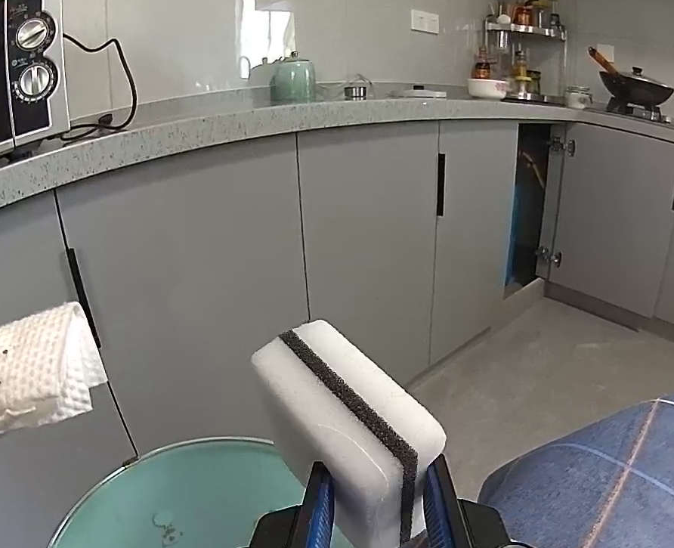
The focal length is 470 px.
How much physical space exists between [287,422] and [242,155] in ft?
2.060

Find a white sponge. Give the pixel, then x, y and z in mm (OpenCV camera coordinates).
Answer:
(349, 420), at (3, 35, 109)

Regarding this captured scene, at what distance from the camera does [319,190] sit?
81.6 cm

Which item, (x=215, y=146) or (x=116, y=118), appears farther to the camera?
(x=116, y=118)

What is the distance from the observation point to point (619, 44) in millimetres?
1668

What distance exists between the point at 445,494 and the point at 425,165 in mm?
969

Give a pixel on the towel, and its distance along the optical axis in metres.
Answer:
(28, 363), 0.146 metres

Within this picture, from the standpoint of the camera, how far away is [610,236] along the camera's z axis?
1.509 m

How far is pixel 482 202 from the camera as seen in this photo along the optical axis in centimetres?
121.1

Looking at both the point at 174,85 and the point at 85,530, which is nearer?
the point at 85,530

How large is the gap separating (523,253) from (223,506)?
65.39 inches

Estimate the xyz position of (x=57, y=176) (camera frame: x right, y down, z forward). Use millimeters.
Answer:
(-340, -132, 489)

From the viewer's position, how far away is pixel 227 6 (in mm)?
1149

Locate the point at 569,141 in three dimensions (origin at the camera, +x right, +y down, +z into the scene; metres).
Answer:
(0.836, -0.521, 1.530)

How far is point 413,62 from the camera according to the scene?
1.685 metres

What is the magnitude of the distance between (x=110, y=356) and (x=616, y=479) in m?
0.638

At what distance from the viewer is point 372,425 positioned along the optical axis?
0.107m

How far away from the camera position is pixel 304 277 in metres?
0.848

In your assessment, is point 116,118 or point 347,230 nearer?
point 347,230
